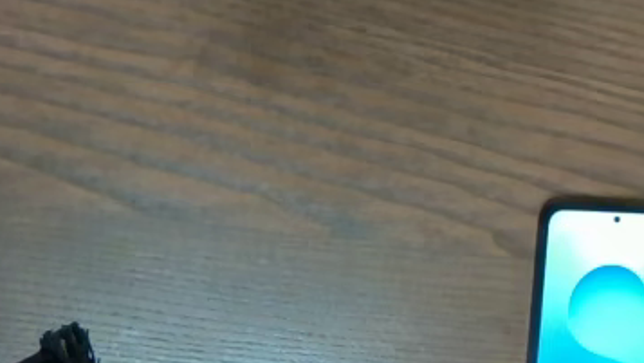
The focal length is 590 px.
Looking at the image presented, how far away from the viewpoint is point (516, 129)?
27.8 cm

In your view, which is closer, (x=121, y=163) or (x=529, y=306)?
(x=121, y=163)

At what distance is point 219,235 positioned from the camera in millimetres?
269

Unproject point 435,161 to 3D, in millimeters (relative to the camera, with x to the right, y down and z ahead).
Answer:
(54, -9, 276)

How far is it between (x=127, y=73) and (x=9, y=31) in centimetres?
5.0

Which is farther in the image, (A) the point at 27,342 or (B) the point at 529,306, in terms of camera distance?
(B) the point at 529,306

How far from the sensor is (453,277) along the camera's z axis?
28.0 cm

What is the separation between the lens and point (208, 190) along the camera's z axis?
0.876 feet

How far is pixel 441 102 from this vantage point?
27.4 centimetres

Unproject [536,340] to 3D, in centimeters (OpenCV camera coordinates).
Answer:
(10.5, 7.8, 27.9)

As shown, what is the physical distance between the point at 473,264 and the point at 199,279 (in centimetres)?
12.9

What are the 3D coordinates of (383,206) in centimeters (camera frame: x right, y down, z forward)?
(2.9, 1.2, 27.5)

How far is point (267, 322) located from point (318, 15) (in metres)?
0.142

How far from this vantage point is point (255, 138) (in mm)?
268

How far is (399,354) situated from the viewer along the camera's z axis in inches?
10.99

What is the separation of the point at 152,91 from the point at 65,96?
3.6cm

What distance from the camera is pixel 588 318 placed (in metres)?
0.279

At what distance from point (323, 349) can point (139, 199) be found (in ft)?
0.353

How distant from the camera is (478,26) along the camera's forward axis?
0.898 feet

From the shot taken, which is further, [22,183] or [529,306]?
[529,306]

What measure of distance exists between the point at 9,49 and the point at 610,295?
29.6 centimetres
